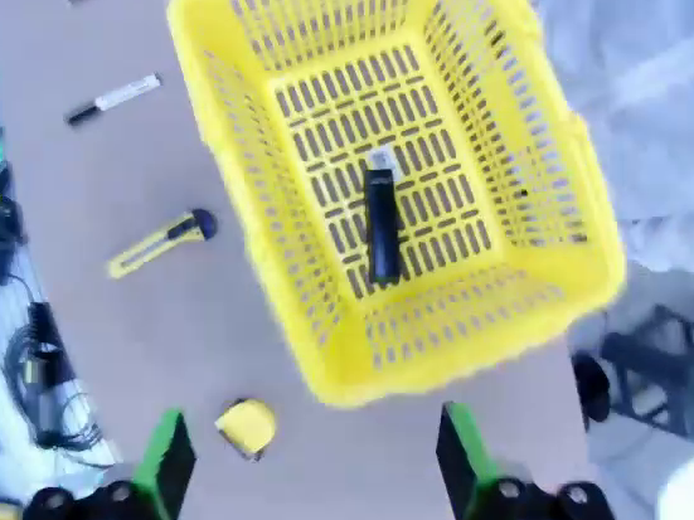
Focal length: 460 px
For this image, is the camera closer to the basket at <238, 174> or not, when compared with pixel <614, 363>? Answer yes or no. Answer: yes
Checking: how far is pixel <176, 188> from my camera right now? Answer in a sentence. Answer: The camera's distance to pixel <176, 188> comes out to 19.6 inches.
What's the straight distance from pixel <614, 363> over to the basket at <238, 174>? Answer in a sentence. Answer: The real-world distance between pixel <614, 363> and the basket at <238, 174> is approximately 58.2 inches.
